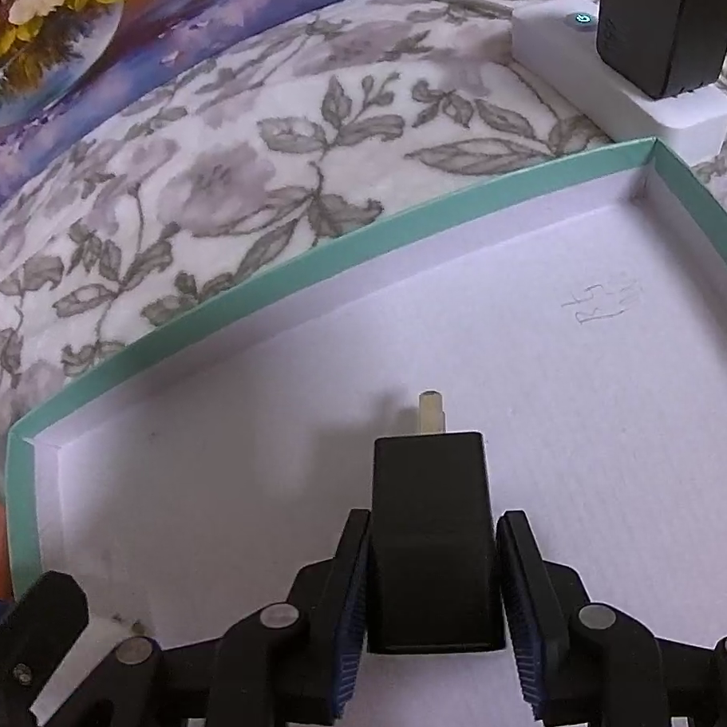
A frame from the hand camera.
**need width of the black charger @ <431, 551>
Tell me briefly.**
Close to 2.7cm.

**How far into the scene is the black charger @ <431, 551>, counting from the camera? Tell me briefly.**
10.4cm.

